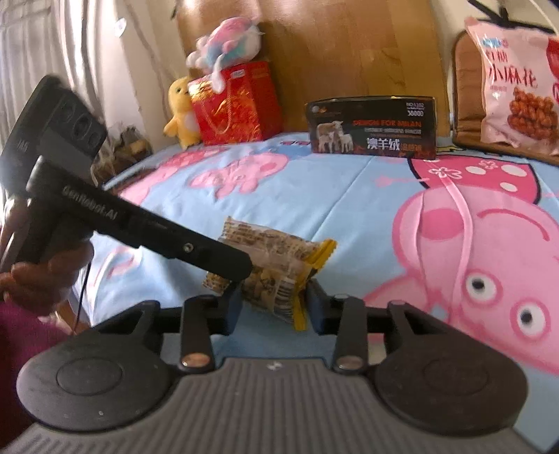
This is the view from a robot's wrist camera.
distance from camera to the spot at pixel (447, 203)	201 millimeters.
deeper object, the spot at pixel (158, 96) vs the spot at pixel (483, 204)	The spot at pixel (158, 96).
the spot at pixel (110, 227) observed depth	100 millimeters.
measured depth of the spot at pixel (486, 298)	114 millimeters.
measured depth of the spot at pixel (326, 184)	291 millimeters.
